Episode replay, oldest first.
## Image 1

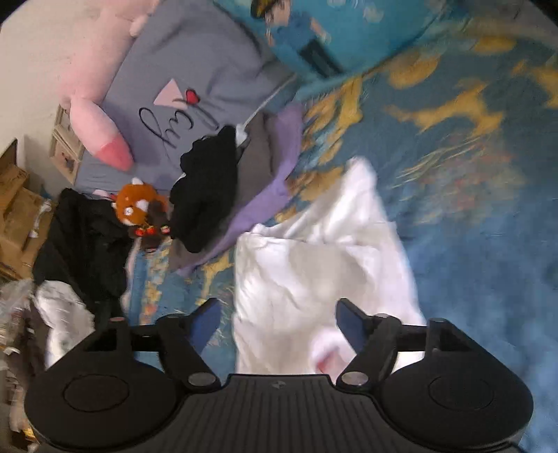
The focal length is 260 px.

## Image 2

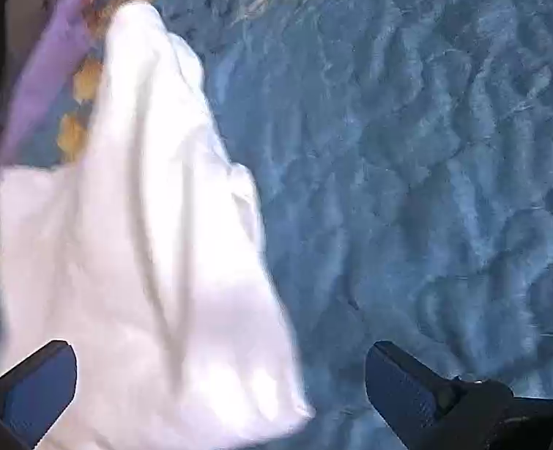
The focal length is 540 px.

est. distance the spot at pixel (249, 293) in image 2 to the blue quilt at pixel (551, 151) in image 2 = 114 millimetres.
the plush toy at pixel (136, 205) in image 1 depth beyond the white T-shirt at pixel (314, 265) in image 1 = 452 millimetres.
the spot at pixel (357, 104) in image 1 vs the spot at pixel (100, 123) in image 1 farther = The spot at pixel (100, 123) in image 1.
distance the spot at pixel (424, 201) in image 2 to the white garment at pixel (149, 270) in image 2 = 114 millimetres.
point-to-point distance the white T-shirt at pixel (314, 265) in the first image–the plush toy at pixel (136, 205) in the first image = 661 millimetres.
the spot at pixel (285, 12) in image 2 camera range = 244 millimetres.
